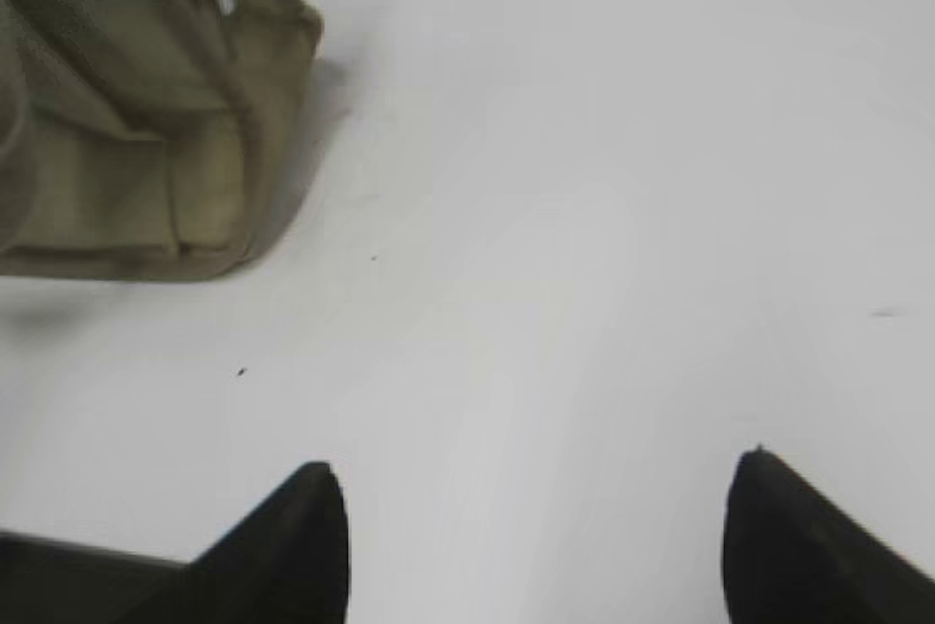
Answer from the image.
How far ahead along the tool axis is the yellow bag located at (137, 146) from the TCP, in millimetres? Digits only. 263
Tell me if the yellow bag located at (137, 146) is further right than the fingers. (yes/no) no
